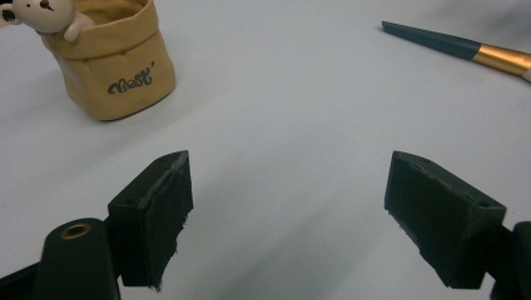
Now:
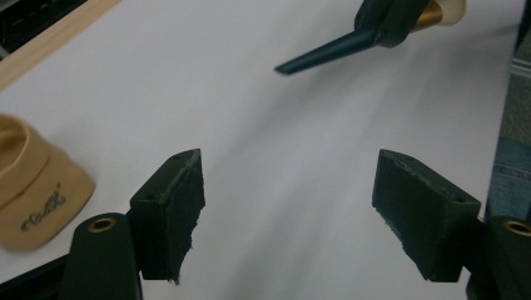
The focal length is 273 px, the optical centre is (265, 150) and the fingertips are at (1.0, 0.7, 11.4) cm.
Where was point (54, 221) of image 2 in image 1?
[135, 99]
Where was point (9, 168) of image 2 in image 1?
[126, 19]
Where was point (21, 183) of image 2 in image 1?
[130, 40]
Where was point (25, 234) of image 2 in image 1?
[109, 98]
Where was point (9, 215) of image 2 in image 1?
[106, 69]
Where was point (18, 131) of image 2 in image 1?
[135, 3]
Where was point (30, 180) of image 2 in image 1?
[136, 43]
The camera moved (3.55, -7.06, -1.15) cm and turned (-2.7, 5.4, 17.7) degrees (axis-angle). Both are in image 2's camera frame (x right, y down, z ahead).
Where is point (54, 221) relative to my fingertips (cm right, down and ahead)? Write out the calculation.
Match in image 1: (135, 99)
Lens distortion: small
With the camera's turn undone = (135, 99) rotated by (2.7, -5.4, -17.7) degrees = (89, 131)
Shift in y = 131 - 221 = -90 px
Pixels from centre = 131 - 150 = -19 px
Depth = (focal length * move down - pixels from centre * move ahead) / shift = (273 * (-7.06) - (-19) * (-1.15)) / (-90) = (-1927.38 - 21.85) / (-90) = -1949.23 / (-90) = 21.7 cm
Right of the camera: about -17.0 cm
Down from the camera: about 5.8 cm
Offset = (right, down, depth) - fingertips = (-17.0, 5.8, 21.7) - (1.0, 0.7, 11.4) = (-18.0, 5.1, 10.3) cm
Between the fingers? no
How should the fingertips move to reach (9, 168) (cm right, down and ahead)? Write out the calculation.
Match in image 1: (126, 19)
Lens distortion: small
With the camera's turn undone = (126, 19) rotated by (2.7, -5.4, -17.7) degrees = (50, 51)
Shift in y = 51 - 168 = -117 px
Pixels from centre = 51 - 150 = -99 px
Depth = (focal length * move down - pixels from centre * move ahead) / shift = (273 * (-7.06) - (-99) * (-1.15)) / (-117) = (-1927.38 - 113.85) / (-117) = -2041.23 / (-117) = 17.4 cm
Right of the camera: about -16.5 cm
Down from the camera: about 1.2 cm
Offset = (right, down, depth) - fingertips = (-16.5, 1.2, 17.4) - (1.0, 0.7, 11.4) = (-17.5, 0.5, 6.0) cm
Between the fingers? no
